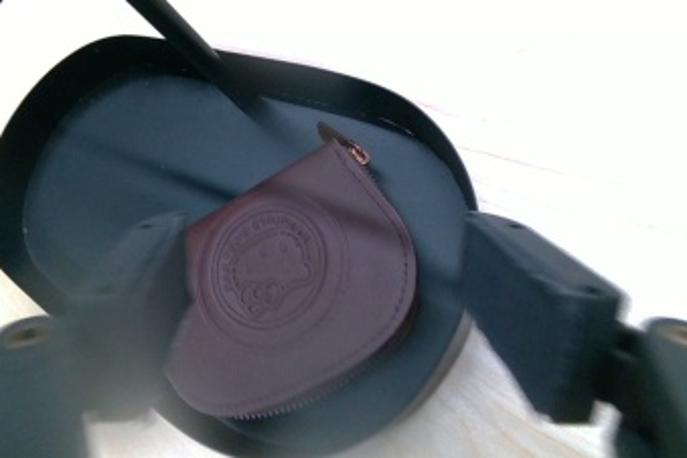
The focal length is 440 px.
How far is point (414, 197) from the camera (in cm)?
18.1
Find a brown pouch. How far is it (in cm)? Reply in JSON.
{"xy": [302, 262], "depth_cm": 16.2}
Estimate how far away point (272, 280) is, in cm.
16.5
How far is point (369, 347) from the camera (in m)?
0.143
